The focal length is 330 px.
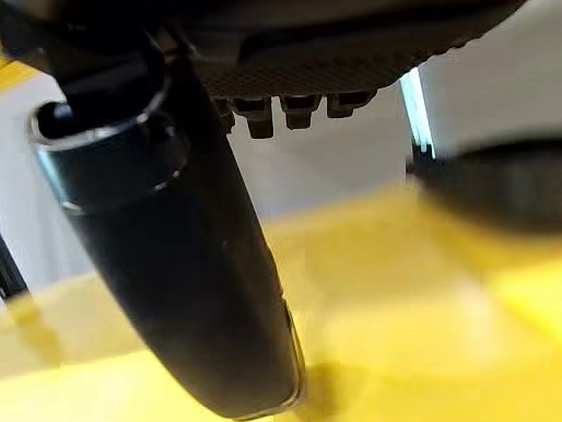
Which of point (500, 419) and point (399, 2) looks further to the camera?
point (500, 419)

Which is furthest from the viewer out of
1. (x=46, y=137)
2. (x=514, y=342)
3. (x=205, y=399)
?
(x=514, y=342)

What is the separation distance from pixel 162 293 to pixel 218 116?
35mm

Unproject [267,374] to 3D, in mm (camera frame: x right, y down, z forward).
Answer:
(-3, 38, 76)

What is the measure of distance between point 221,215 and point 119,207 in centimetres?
1.7

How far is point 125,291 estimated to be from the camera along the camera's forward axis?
0.062 m

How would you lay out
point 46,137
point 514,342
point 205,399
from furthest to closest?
1. point 514,342
2. point 205,399
3. point 46,137

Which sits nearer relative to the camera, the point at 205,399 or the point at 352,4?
the point at 352,4

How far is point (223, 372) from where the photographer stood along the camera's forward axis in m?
0.072

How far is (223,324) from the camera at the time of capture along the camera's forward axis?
0.067 metres

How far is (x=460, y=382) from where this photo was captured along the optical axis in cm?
10.2

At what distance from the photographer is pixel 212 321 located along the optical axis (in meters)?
0.066

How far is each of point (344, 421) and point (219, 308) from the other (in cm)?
6.6

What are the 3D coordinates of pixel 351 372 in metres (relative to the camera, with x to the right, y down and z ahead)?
(0.025, 0.058, 0.119)

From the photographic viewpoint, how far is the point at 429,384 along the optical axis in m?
0.105

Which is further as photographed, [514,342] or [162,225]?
[514,342]

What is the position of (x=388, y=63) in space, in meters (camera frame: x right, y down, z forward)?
(0.021, -0.029, 0.067)

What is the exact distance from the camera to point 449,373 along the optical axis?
107 millimetres

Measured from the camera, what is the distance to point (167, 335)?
0.067 metres

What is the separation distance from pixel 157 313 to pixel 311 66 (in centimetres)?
5.7

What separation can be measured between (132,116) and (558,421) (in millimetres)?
118

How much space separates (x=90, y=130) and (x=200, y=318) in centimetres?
4.0

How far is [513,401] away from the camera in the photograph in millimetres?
91
